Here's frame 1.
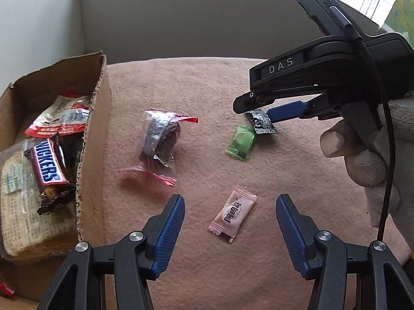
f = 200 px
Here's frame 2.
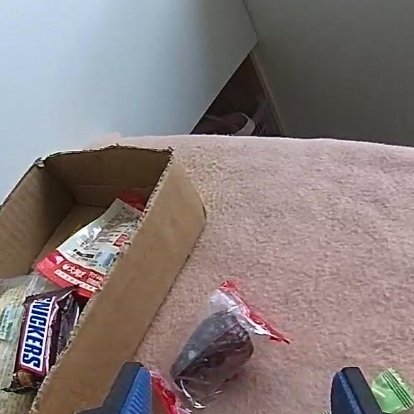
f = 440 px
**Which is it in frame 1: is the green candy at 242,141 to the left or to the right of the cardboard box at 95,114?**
right

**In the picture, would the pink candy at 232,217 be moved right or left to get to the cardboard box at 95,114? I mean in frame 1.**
left

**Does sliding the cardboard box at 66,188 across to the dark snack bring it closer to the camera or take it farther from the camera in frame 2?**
closer

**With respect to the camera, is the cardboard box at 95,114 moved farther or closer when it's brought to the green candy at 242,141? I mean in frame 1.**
farther

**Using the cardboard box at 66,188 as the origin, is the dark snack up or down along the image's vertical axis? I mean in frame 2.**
down

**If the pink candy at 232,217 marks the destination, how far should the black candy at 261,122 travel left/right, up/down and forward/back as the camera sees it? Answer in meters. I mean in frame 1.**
0.03 to the left, 0.09 down, 0.07 back

